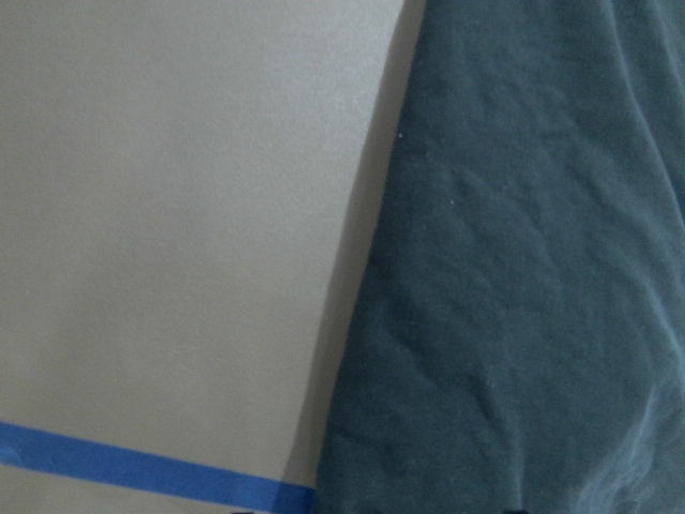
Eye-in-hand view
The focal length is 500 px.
- Depth of the surface at x=226, y=102 from the viewer, in m?
= 0.144
- does the camera sit more than 0.25 m from the surface at x=208, y=16
= no
- Depth-wise, which is further back, the surface at x=427, y=169 or the surface at x=675, y=497?
= surface at x=675, y=497
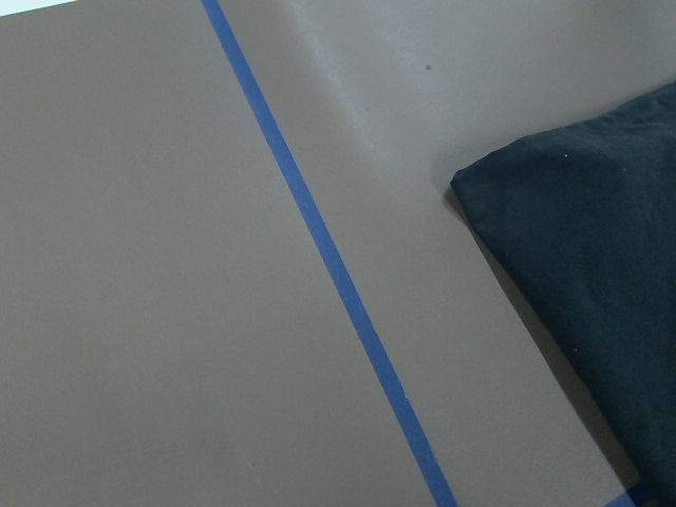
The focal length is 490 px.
- Depth of the surface at x=199, y=305 from the viewer, in m?
= 0.257
- does the camera sit more than 0.4 m from the surface at x=201, y=54
= no
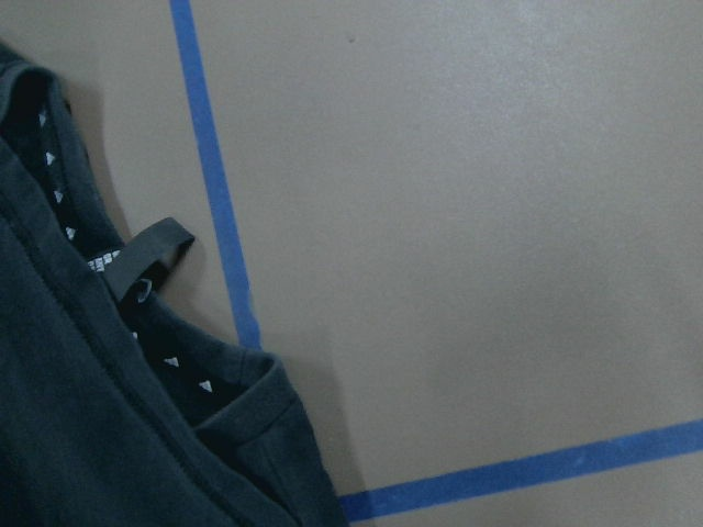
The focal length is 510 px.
- Depth of the surface at x=148, y=51 from the viewer, in m?
= 0.243
- does the camera sit more than 0.3 m from the surface at x=78, y=352
= no
